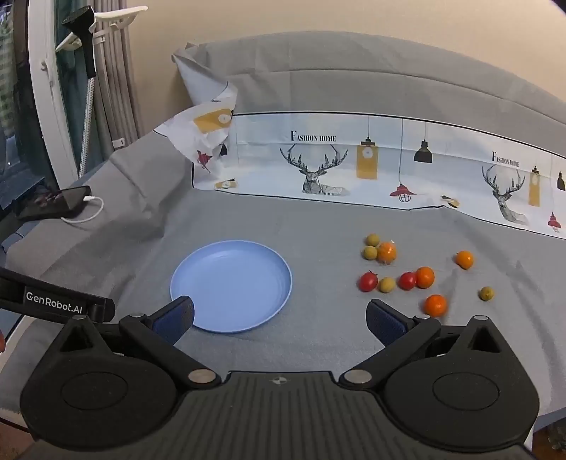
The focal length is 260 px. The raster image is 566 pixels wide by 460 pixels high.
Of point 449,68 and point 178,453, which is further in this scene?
point 449,68

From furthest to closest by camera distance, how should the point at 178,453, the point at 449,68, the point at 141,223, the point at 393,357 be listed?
the point at 449,68 > the point at 141,223 > the point at 393,357 > the point at 178,453

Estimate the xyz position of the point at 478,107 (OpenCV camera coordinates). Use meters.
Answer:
(0.566, -0.375, 0.531)

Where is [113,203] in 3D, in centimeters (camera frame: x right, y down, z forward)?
(-29.6, -5.9, 39.7)

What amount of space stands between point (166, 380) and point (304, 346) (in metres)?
0.318

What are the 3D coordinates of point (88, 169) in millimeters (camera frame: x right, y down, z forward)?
(-700, -249, 752)

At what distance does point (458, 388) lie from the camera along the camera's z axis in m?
0.045

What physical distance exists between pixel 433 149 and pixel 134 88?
1159 mm

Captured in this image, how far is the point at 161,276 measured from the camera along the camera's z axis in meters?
0.448

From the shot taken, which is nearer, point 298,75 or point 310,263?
point 310,263

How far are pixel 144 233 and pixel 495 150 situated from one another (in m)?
0.939

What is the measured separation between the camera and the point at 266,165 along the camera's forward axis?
2.500 ft

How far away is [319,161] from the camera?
2.394ft

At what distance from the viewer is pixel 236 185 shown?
2.304 feet

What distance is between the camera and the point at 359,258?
1.584 feet

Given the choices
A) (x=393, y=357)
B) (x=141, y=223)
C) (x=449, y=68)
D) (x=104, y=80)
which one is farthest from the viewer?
(x=104, y=80)

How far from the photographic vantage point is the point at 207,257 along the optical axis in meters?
0.465

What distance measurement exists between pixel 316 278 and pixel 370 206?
276 millimetres

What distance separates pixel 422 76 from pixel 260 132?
49.6 cm

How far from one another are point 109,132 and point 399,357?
110.9 centimetres

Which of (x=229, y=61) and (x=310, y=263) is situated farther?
(x=229, y=61)

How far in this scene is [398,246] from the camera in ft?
1.645

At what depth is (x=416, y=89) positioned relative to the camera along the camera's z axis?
566mm
